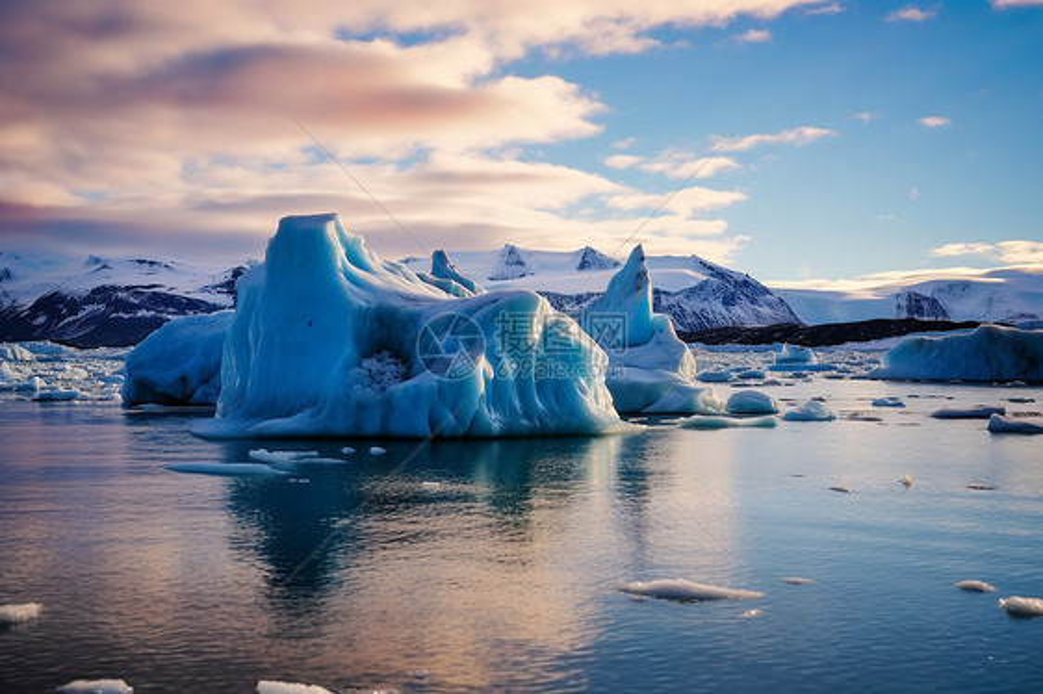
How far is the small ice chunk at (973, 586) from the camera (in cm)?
618.0
